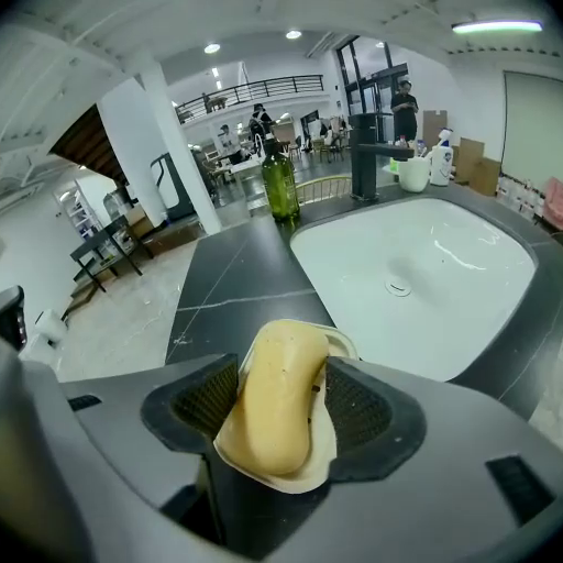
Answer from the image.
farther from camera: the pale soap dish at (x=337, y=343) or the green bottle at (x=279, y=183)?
the green bottle
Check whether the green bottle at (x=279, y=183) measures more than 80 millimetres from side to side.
no
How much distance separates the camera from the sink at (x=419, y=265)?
171 millimetres
